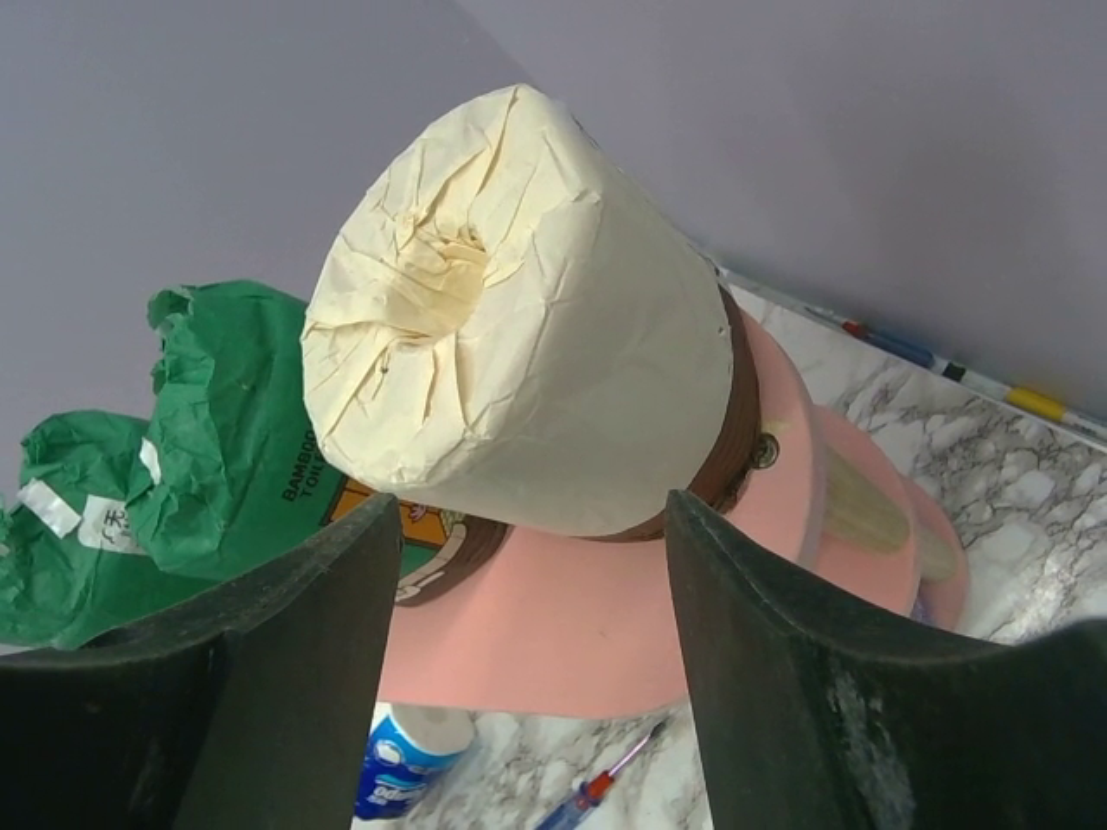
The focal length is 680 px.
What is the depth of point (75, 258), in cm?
41.9
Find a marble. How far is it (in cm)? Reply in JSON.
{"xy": [1021, 488], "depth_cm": 48.8}
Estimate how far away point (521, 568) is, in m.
0.28
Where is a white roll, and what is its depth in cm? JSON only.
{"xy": [516, 336], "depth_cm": 15.3}
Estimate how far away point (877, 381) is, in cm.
57.2
